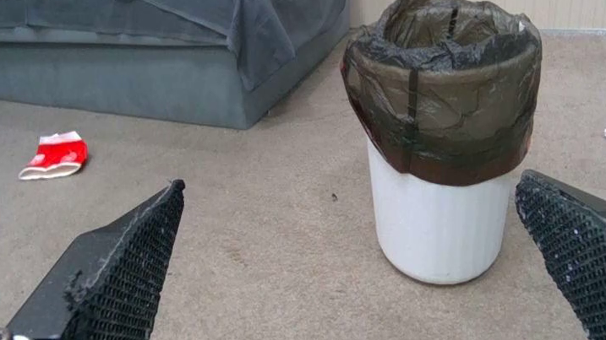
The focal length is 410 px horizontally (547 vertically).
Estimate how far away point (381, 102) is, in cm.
49.0
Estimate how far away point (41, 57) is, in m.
1.346
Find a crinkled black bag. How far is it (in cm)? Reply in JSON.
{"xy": [441, 76], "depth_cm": 45.6}
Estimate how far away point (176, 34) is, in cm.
106.4
